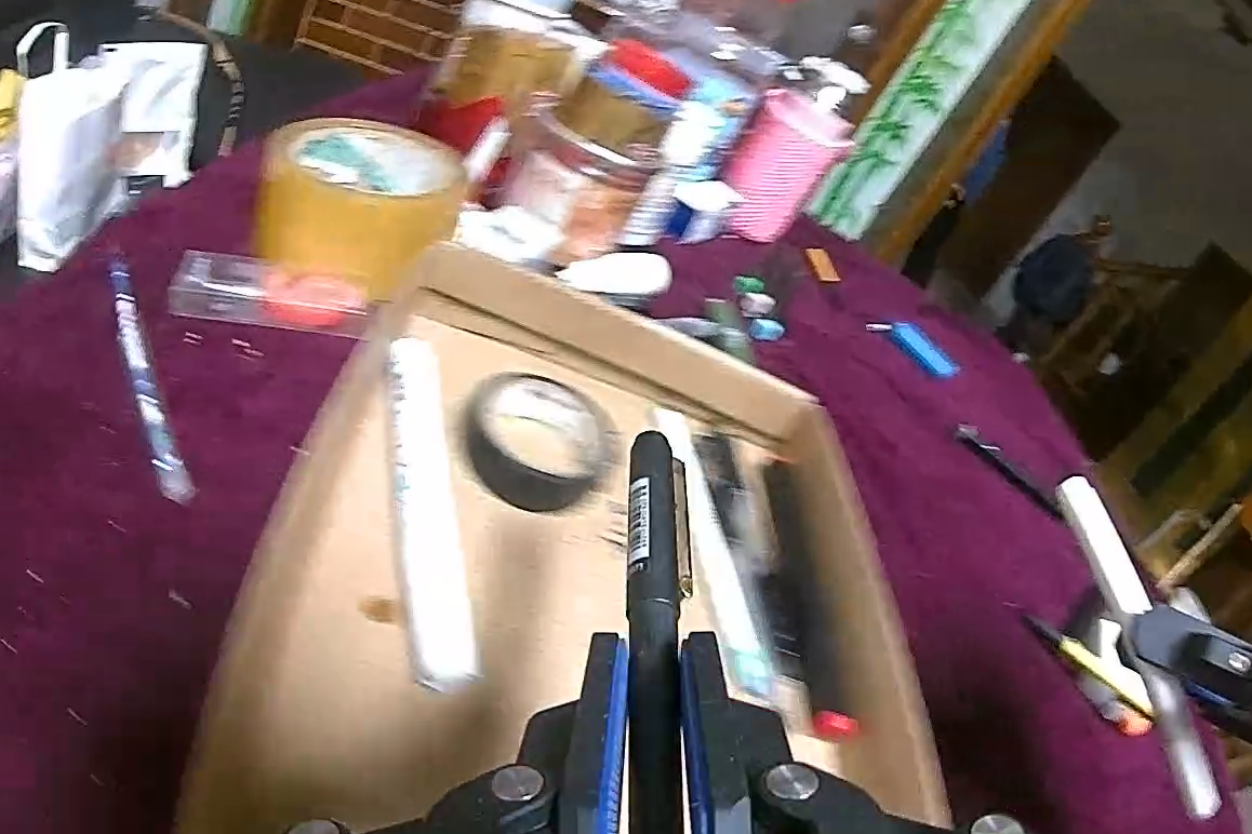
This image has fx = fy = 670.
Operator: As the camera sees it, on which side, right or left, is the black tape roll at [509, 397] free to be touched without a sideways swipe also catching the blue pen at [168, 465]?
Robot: right
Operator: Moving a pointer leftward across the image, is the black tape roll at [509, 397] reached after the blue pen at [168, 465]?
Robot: no
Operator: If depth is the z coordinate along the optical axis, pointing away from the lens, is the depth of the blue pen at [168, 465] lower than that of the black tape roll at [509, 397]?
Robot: yes
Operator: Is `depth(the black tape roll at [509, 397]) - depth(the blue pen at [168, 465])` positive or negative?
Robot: positive
